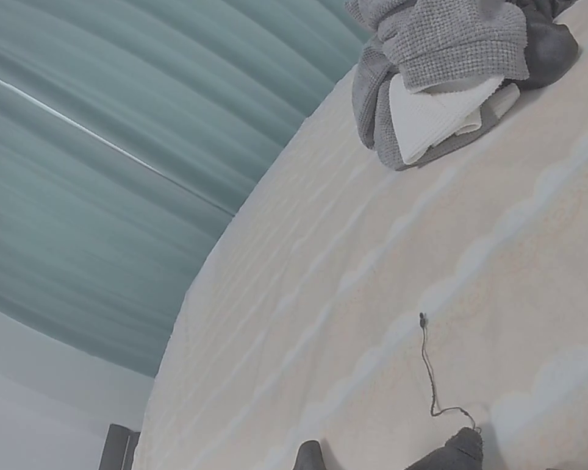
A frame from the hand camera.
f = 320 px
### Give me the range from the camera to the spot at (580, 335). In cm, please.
8 cm

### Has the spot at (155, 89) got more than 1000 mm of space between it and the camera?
yes

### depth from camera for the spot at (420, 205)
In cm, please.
21 cm

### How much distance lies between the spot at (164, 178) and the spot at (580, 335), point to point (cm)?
172 cm

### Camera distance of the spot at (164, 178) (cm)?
160 cm

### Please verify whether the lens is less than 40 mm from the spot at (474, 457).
no

